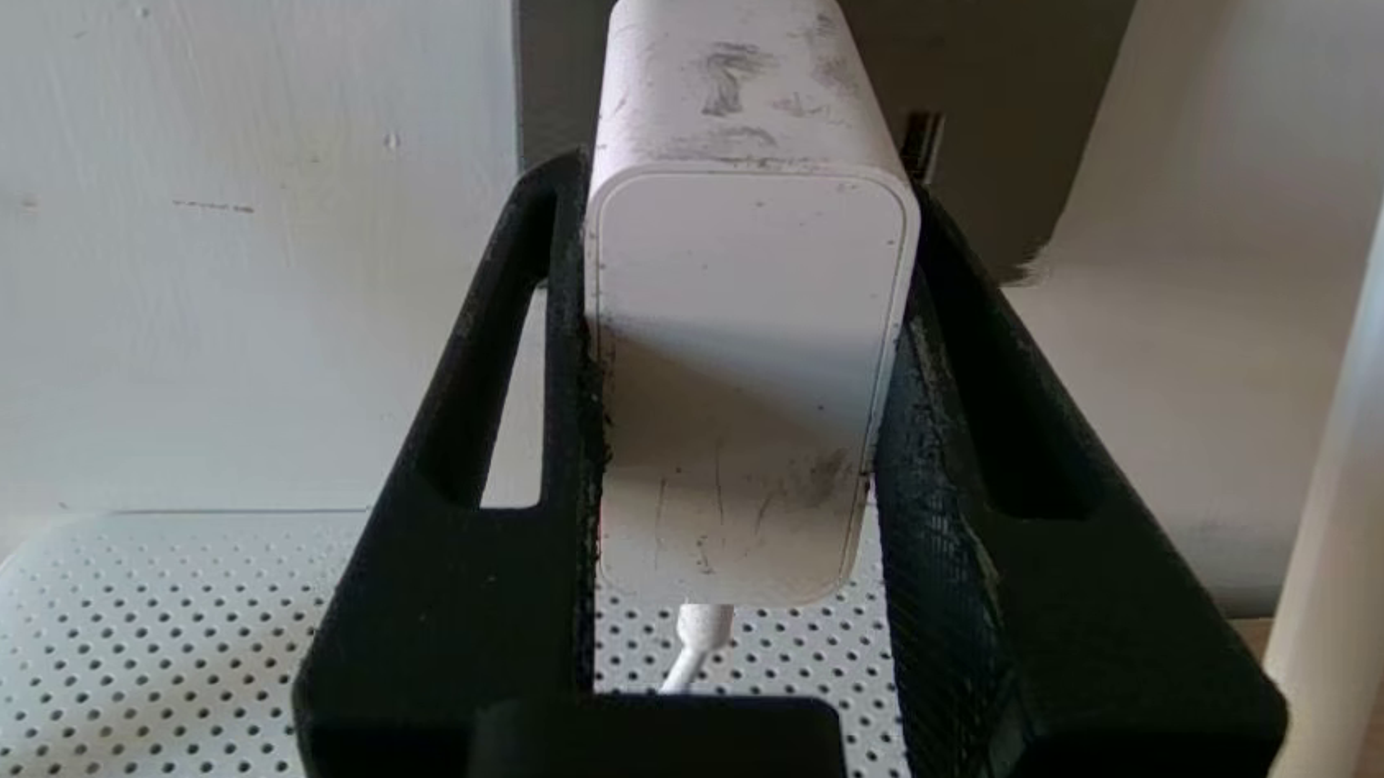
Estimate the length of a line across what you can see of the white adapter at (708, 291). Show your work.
Real size ≈ 3.0 cm
Endpoints: (587, 286), (906, 301)
Size in the image = sqrt((906 - 587)^2 + (301 - 286)^2) = 319 px
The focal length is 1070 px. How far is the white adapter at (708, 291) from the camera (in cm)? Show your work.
Distance from the camera = focal length * real size / size in the image = 1070 * 3.0 / 319 = 10.1 cm
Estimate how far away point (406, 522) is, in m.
0.079
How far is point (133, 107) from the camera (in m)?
0.167
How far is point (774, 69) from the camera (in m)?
0.112
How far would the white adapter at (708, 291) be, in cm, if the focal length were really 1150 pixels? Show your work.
Distance from the camera = focal length * real size / size in the image = 1150 * 3.0 / 319 = 10.8 cm
